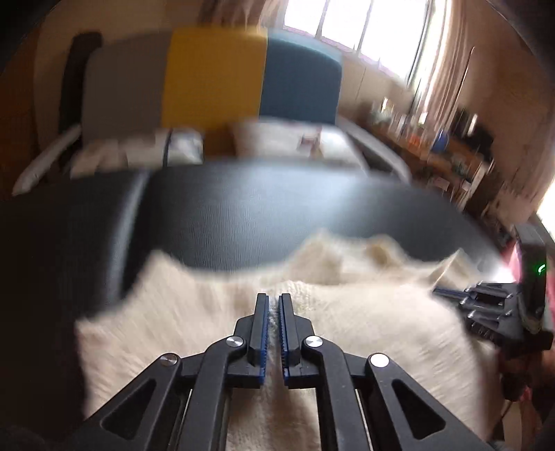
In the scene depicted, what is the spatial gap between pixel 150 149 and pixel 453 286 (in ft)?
2.272

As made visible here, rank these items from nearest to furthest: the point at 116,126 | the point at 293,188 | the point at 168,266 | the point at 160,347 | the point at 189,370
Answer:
the point at 189,370, the point at 160,347, the point at 168,266, the point at 293,188, the point at 116,126

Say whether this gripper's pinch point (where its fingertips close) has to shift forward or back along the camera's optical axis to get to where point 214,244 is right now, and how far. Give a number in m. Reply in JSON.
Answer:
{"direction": "forward", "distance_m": 0.076}

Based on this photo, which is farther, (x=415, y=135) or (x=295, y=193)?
(x=415, y=135)

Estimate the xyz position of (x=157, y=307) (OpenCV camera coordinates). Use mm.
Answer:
(-88, 50, 140)

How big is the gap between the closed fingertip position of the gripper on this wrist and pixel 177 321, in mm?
71

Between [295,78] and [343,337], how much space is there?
3.008 ft

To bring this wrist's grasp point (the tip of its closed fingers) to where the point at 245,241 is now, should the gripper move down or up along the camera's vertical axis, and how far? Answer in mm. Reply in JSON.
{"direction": "up", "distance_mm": 35}

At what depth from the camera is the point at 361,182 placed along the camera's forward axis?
13.56 inches

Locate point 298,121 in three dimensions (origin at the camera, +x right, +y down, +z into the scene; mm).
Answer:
(105, -508, 796)

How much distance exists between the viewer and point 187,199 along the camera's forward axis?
0.246 m

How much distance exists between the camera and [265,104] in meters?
0.717

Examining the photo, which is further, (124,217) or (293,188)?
(293,188)

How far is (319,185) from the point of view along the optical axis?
0.301m

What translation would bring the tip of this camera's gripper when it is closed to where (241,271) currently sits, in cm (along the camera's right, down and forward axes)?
(-2.8, -0.8, 5.7)

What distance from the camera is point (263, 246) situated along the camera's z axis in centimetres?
21.2

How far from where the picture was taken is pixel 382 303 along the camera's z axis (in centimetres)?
14.7

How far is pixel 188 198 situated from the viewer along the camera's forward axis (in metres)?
0.248

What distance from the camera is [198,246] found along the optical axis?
20.2 centimetres

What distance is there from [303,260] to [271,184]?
130 millimetres

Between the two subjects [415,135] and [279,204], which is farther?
[415,135]

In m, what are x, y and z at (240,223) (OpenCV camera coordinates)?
(-0.036, -0.020, 0.230)

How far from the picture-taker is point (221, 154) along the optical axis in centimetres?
78.6

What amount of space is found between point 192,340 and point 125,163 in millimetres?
544

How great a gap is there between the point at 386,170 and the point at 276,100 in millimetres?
503

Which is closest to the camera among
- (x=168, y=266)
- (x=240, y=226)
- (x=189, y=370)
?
(x=189, y=370)

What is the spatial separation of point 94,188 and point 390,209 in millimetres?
464
